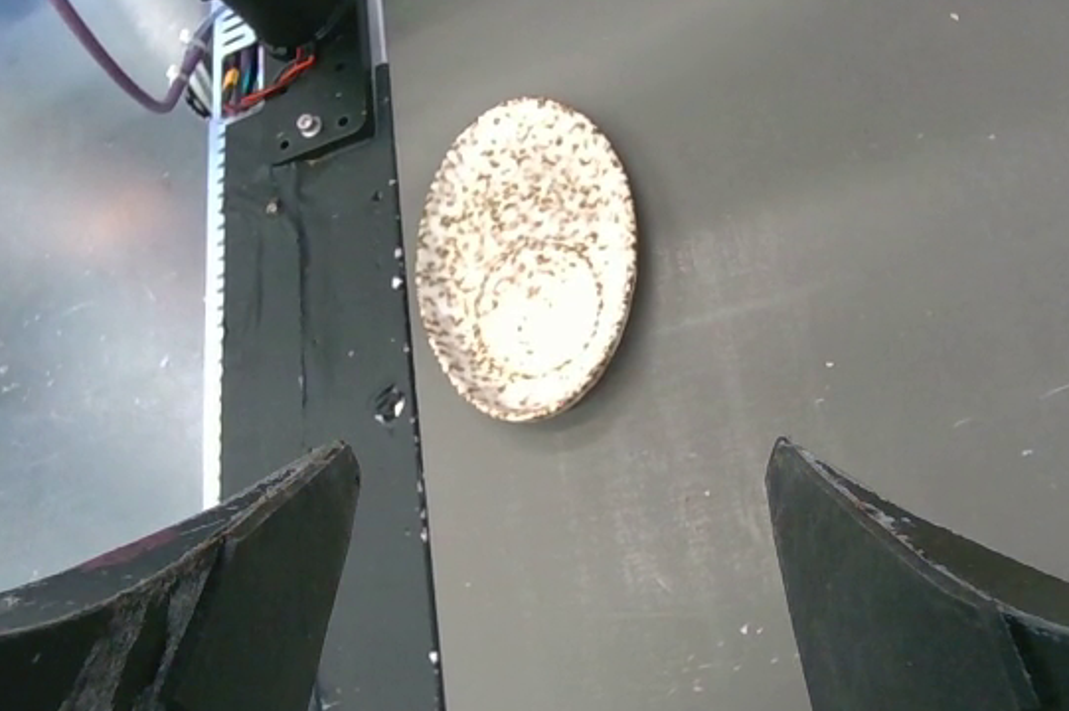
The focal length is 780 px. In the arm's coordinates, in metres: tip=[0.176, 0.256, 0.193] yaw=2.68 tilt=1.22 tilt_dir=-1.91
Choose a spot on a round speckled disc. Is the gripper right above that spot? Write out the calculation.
Round speckled disc: pixel (526, 265)
Spot straight below the gripper: (709, 547)
Error right in the image: about -0.081 m
Error up in the image: about 0.135 m
Image right, in the arm's axes = (cos(yaw), sin(yaw)) = (cos(2.68), sin(2.68)) = (-0.895, 0.445)
Image up, in the arm's axes = (-sin(yaw), cos(yaw)) = (-0.445, -0.895)
Move = error right * image right + error up * image up = -0.081 * (-0.895, 0.445) + 0.135 * (-0.445, -0.895) = (0.012, -0.157) m
Target = tip + move = (0.176, 0.256) + (0.012, -0.157) = (0.188, 0.099) m
Distance to move = sqrt(0.012^2 + (-0.157)^2) = 0.157 m
Lined up (within 0.02 m)? 0.157 >= 0.02, so no
